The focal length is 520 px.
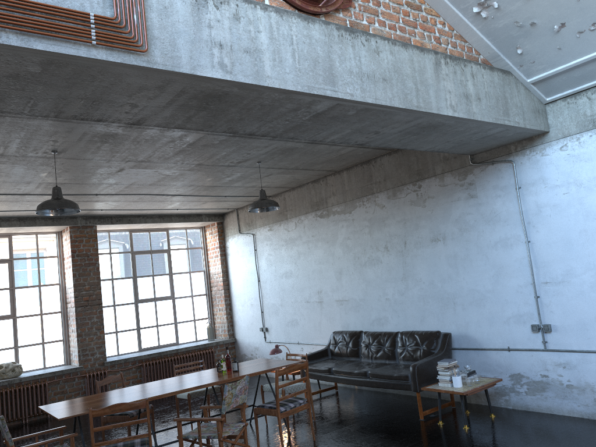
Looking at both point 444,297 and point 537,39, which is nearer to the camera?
point 537,39

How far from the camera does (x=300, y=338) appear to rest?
411 inches

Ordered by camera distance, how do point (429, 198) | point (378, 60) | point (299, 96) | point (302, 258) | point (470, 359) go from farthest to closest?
point (302, 258), point (429, 198), point (470, 359), point (378, 60), point (299, 96)

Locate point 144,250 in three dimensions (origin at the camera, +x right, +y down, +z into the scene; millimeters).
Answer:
(-3689, 651, 12416)

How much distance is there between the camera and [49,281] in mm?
11081

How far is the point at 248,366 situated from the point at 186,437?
1.77 m

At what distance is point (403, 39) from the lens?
16.5ft

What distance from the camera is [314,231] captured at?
394 inches

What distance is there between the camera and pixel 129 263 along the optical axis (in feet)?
39.9

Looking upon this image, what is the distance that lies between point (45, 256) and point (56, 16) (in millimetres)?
9259

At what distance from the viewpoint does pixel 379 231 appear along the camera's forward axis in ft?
28.3

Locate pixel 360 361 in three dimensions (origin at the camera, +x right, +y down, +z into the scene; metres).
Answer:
(1.03, 2.26, 8.46)

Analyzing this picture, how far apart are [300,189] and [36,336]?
629cm

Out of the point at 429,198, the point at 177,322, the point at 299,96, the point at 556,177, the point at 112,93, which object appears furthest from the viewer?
the point at 177,322

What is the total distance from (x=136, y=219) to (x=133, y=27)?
8793mm

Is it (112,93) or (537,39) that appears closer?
(112,93)

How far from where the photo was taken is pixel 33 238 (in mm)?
11029

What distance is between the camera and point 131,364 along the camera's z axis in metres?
11.1

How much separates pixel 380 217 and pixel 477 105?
339 cm

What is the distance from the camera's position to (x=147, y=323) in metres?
12.2

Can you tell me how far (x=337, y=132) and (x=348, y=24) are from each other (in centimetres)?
107

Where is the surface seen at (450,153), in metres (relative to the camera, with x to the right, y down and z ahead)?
(2.03, -0.93, 6.85)

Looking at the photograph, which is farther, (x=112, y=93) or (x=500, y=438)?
(x=500, y=438)
